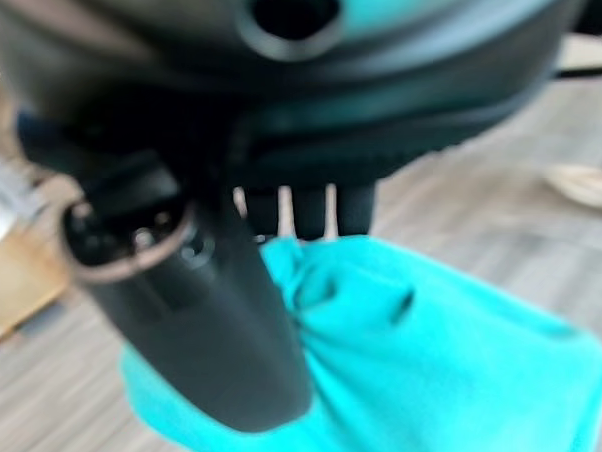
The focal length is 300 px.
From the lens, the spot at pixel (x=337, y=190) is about 121 mm away.
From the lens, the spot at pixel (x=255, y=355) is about 80 mm away.
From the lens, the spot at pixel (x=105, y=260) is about 53 mm away.
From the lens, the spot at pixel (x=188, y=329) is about 66 mm away.
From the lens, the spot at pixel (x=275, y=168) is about 68 mm away.
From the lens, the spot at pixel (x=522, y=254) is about 676 mm away.
